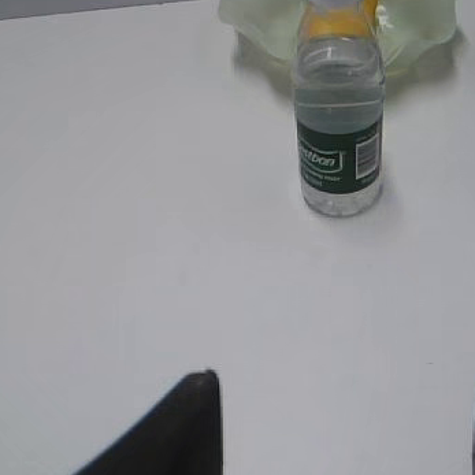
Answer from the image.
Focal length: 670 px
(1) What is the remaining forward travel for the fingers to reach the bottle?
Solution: Roughly 12.0 in
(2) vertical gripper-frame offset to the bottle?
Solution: 0.8 in up
